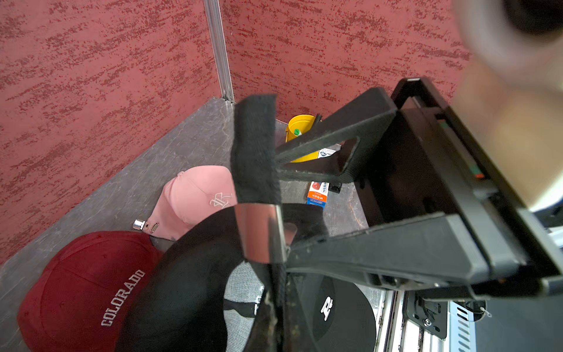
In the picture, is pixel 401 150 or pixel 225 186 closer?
pixel 401 150

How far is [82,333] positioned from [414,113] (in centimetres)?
47.2

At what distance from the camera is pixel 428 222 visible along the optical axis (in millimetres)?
77

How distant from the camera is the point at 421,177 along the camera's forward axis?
92 mm

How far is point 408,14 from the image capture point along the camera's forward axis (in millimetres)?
408

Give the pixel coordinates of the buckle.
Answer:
(260, 233)

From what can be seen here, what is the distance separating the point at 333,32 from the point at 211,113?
454 mm

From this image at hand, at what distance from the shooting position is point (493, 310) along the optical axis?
0.379 m

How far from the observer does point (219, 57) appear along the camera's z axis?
701mm

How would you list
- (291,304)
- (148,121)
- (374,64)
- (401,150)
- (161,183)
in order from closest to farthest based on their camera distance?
1. (291,304)
2. (401,150)
3. (374,64)
4. (161,183)
5. (148,121)

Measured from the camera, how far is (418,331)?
0.356 meters

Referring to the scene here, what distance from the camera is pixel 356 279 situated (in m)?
0.102

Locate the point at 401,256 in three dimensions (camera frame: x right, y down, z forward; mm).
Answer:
(47, 29, 76)

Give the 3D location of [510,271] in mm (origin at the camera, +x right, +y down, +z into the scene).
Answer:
(82, 32, 70)

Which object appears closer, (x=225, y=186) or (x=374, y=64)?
(x=225, y=186)

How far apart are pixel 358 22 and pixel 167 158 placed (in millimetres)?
601

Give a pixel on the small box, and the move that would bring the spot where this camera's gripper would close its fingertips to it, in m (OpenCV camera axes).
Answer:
(317,194), offset (0.096, -0.002, 0.411)

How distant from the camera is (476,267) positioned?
2.69 inches

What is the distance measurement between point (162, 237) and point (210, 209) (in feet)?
0.416
